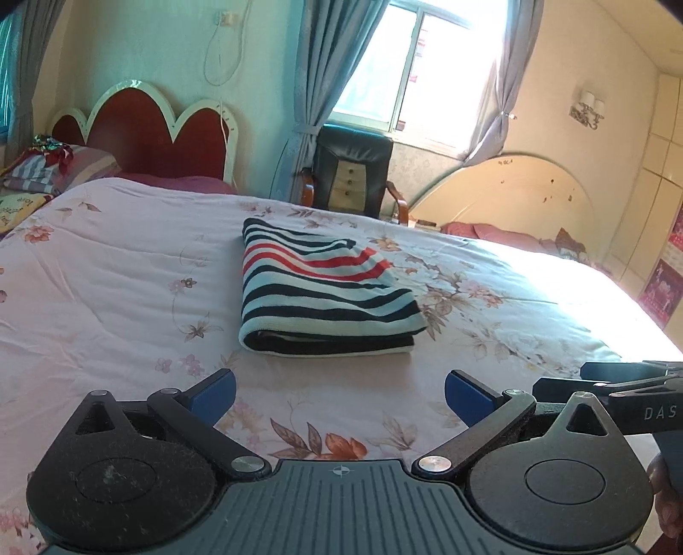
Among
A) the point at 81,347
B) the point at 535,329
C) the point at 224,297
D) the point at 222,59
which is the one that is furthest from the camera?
the point at 222,59

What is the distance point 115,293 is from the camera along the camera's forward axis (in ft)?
1.25

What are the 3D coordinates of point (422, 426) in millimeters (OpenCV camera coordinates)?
(92, 147, 339)

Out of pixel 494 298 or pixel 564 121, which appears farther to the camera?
pixel 564 121

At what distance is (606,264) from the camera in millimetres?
2447

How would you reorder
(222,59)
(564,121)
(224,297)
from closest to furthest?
(224,297)
(222,59)
(564,121)

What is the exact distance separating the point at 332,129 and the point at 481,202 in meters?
1.15

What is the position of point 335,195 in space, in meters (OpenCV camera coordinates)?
(-0.038, -0.596, 1.810)

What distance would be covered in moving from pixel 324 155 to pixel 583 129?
6.971 feet

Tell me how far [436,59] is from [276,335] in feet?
6.78

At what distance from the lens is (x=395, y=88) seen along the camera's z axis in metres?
1.66

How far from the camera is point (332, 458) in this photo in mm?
286

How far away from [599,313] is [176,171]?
85.56 inches

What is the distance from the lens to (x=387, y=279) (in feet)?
1.56

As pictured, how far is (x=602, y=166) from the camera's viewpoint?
1.95m

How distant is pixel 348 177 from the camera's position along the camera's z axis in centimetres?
178.1

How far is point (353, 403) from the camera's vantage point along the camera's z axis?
13.71 inches

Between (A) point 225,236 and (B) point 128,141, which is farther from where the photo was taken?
(B) point 128,141

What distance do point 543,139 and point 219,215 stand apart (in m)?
2.31

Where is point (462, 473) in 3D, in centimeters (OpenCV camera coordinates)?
(2.8, 4.0, 6.2)

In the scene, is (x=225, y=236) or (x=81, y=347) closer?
(x=81, y=347)

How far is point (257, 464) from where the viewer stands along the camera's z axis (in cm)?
6.3

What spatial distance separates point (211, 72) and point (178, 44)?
32.2 centimetres
